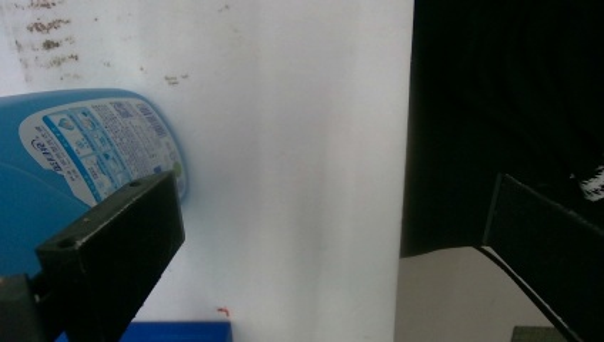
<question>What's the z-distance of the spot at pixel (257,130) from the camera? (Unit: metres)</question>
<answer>0.22 metres</answer>
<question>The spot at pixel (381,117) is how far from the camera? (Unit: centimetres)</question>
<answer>22 centimetres</answer>
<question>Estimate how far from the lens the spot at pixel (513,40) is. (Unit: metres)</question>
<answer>0.27 metres</answer>
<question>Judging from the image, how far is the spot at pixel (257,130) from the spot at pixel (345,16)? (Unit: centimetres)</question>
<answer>10 centimetres</answer>
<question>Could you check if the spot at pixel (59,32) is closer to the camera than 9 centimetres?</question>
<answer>No</answer>
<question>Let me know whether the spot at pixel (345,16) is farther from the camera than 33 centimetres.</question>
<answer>No</answer>
